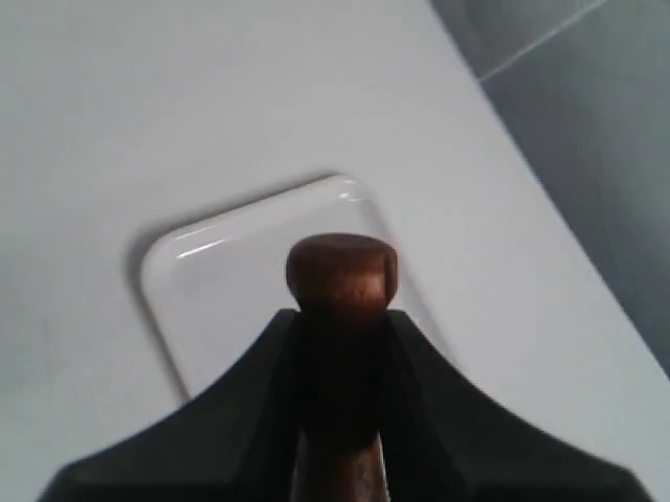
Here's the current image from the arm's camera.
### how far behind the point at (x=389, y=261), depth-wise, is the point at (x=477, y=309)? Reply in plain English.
Just about 13 in.

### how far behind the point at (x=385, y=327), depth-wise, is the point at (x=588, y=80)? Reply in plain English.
Just about 17 in.

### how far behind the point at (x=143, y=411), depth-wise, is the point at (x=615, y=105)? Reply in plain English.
Just about 9 in.

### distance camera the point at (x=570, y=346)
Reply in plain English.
Maybe 19 in.

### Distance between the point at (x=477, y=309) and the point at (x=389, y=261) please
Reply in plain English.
About 14 in, straight-line.

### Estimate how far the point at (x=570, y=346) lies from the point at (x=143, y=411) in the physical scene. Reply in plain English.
I'd say 15 in.

